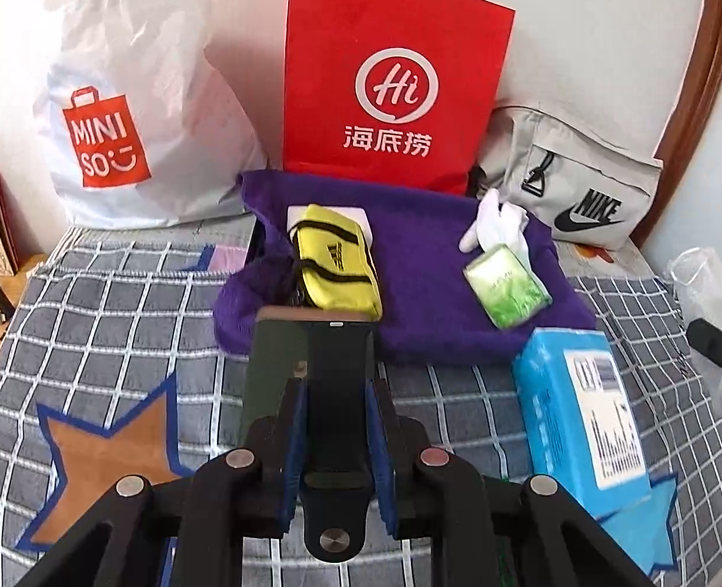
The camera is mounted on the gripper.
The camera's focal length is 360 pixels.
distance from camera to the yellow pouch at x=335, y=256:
29 cm
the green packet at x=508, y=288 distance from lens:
33 cm
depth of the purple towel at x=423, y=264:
37 cm
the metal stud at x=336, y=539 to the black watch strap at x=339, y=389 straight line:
5 cm
